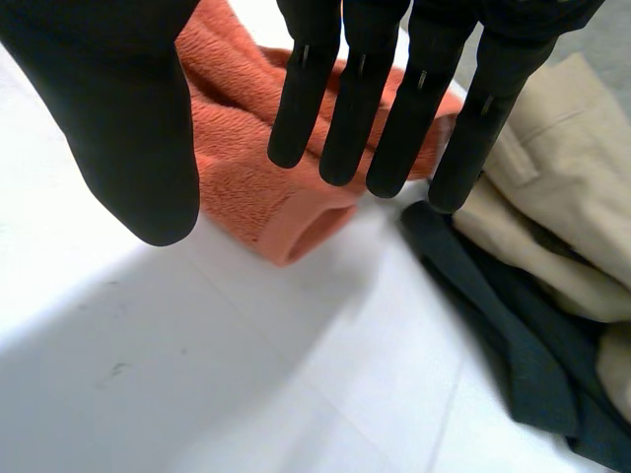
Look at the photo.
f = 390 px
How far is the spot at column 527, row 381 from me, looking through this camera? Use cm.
roughly 22.1 centimeters
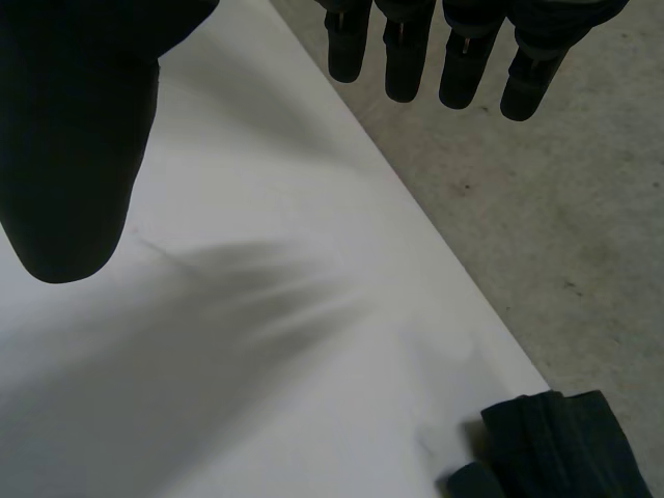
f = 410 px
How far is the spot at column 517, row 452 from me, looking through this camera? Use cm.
roughly 27.5 centimeters
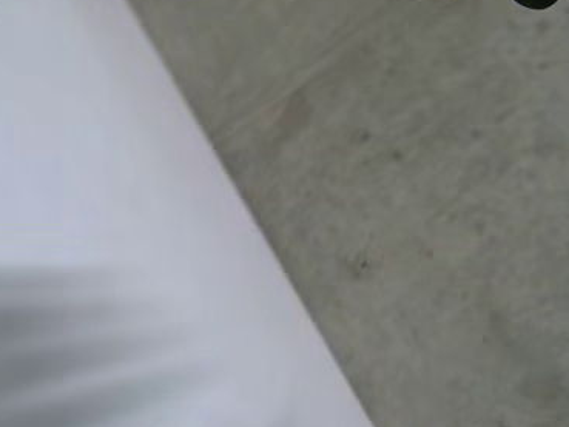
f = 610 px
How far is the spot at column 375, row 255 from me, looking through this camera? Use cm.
roughly 63.3 centimeters
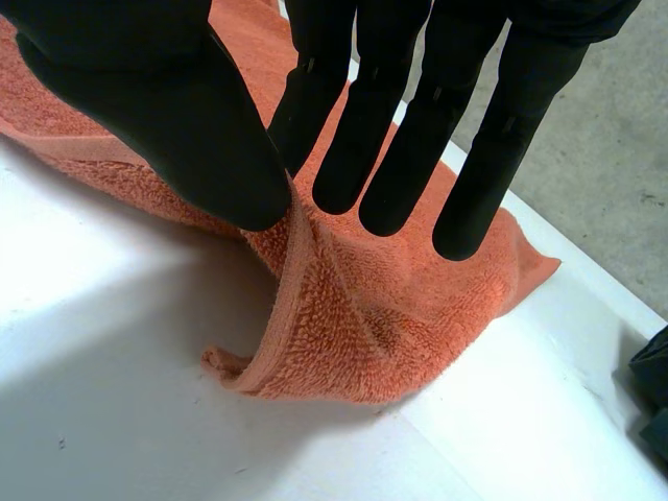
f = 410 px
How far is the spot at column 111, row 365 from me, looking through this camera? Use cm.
roughly 12.3 centimeters
